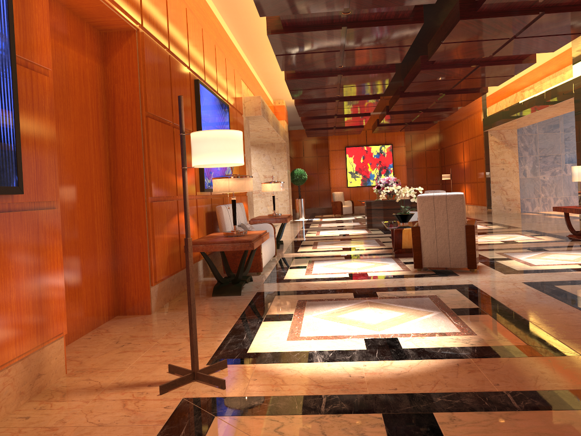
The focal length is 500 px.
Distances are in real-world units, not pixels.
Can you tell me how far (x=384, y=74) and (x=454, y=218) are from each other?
470cm

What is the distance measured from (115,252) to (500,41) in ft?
21.8

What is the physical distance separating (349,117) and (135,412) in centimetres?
1376

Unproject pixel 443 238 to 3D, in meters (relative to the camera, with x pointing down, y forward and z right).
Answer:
(0.49, 6.06, 1.85)

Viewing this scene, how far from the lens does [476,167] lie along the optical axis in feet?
58.1

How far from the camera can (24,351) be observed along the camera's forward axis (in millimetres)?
2672

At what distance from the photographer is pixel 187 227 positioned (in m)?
2.91

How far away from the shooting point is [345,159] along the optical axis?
2145 cm

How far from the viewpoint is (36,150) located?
287cm

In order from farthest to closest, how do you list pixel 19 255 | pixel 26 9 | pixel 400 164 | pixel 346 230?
pixel 400 164
pixel 346 230
pixel 26 9
pixel 19 255

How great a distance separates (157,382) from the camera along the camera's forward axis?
2927 mm

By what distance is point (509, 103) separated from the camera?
47.4 feet

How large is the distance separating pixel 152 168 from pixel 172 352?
1.92 m

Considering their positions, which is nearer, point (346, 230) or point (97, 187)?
point (97, 187)

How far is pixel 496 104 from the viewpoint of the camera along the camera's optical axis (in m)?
15.5

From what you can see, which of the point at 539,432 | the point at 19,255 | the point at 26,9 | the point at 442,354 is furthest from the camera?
the point at 442,354

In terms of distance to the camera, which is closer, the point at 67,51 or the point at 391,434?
the point at 391,434

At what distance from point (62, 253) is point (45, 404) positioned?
0.88 metres

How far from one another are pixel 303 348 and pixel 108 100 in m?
2.90

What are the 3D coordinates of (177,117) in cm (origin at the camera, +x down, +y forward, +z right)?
(-91, 568, -127)

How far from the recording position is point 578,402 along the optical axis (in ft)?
7.85

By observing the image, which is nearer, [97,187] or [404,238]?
[97,187]

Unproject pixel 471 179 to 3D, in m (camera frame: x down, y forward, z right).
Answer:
(-0.67, 18.49, 6.64)
